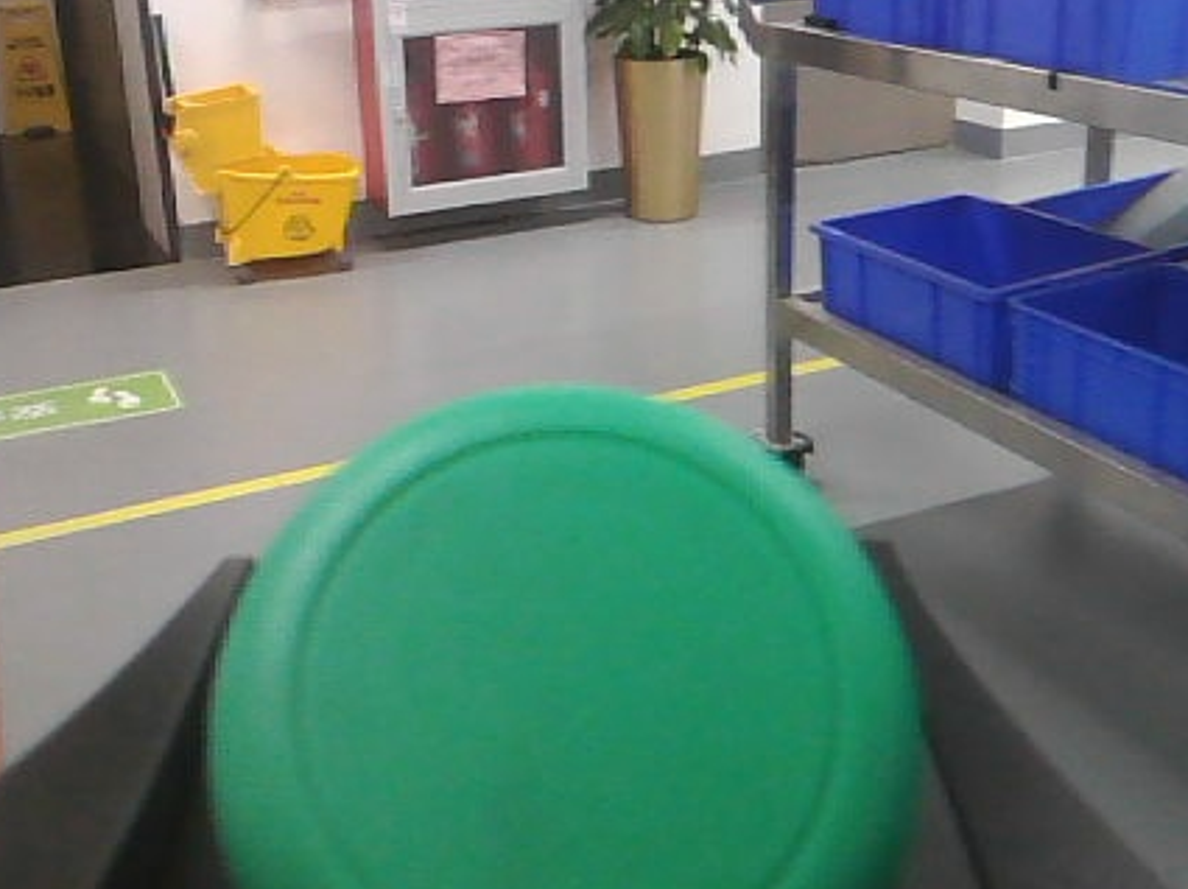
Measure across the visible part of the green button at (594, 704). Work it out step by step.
Real size ~ 4.1 cm
Edges: (213, 704), (918, 704)
Size in pixels = 918 - 213 = 705 px
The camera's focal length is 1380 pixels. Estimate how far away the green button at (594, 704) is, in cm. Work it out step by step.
Depth = focal length * real size / size in pixels = 1380 * 4.1 / 705 = 8.0 cm
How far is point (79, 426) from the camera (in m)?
3.069
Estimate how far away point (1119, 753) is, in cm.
184.2
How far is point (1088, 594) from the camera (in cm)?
222.9
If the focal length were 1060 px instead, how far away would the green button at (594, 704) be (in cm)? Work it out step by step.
Depth = focal length * real size / size in pixels = 1060 * 4.1 / 705 = 6.2 cm
